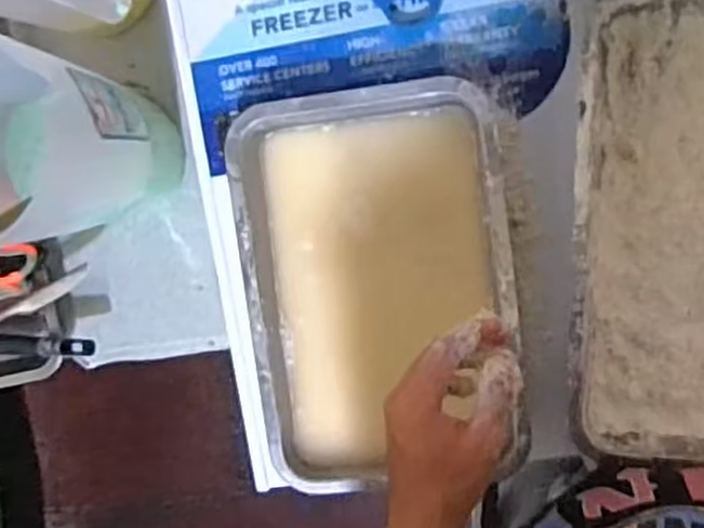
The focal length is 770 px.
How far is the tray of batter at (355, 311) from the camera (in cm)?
59.9
